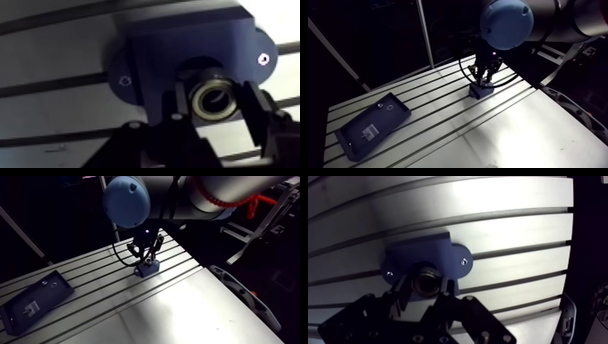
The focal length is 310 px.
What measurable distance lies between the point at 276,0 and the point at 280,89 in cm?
7.3

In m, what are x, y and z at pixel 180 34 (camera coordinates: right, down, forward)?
(0.017, -0.029, 0.179)

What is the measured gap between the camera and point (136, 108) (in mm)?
233

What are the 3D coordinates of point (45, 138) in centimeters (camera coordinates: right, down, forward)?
(-8.9, 4.7, 25.2)

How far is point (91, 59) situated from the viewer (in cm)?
21.1

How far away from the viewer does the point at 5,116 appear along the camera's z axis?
235mm

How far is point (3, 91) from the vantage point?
228 millimetres

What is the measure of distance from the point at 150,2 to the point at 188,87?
0.06 meters

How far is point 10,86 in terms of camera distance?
22.0 cm

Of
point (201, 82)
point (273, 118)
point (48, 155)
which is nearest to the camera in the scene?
point (273, 118)

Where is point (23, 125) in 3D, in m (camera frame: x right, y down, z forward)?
(-0.104, 0.035, 0.239)

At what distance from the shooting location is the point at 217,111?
0.18 meters

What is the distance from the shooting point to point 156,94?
0.644ft

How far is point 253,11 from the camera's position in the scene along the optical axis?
0.20 metres

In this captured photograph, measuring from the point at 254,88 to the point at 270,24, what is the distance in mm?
65

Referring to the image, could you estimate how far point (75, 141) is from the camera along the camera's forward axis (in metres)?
0.25

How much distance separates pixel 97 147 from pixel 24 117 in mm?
65

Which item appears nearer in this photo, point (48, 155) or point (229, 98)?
point (229, 98)

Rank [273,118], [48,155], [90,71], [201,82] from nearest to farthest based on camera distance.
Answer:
[273,118] → [201,82] → [90,71] → [48,155]

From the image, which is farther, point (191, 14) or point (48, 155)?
point (48, 155)

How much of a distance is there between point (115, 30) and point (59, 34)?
38mm

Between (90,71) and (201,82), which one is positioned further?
(90,71)

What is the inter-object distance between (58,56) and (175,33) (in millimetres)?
85
